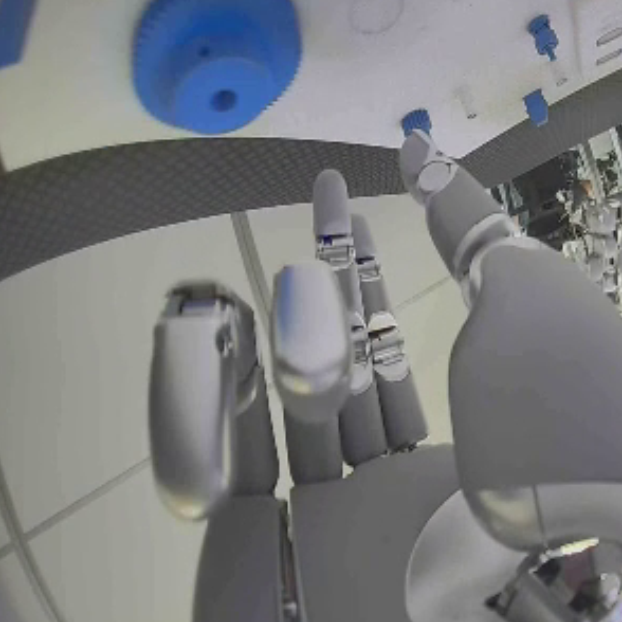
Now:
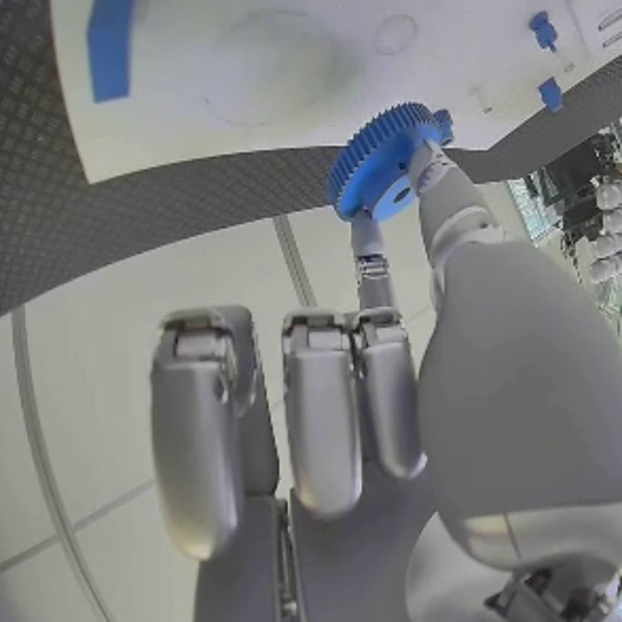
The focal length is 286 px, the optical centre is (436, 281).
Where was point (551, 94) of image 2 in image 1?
[536, 106]
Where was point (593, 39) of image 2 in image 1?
[589, 53]
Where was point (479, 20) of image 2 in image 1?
[477, 9]
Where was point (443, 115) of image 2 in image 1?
[421, 115]
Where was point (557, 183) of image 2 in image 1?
[523, 194]
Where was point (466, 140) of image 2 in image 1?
[444, 145]
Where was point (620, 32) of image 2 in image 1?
[616, 51]
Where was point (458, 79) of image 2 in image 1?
[443, 76]
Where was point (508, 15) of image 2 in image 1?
[509, 11]
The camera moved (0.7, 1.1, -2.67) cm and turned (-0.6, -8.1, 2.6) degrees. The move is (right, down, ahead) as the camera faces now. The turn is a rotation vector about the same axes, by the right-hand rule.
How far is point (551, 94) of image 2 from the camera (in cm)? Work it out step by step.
Same point in image 1: (536, 106)
Lens distortion: too large to triangulate
Depth by eye: about 25.0 cm
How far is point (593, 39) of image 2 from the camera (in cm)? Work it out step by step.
Same point in image 1: (589, 53)
Lens distortion: too large to triangulate
Depth by eye: about 18.4 cm
